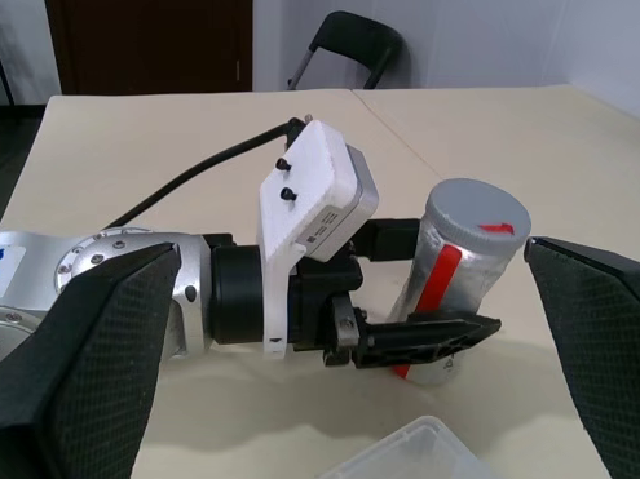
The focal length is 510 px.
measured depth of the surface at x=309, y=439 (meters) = 0.279
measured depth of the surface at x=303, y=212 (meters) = 0.199
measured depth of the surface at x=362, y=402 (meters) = 0.295
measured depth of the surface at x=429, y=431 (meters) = 0.232
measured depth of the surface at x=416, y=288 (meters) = 0.269
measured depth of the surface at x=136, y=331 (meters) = 0.080
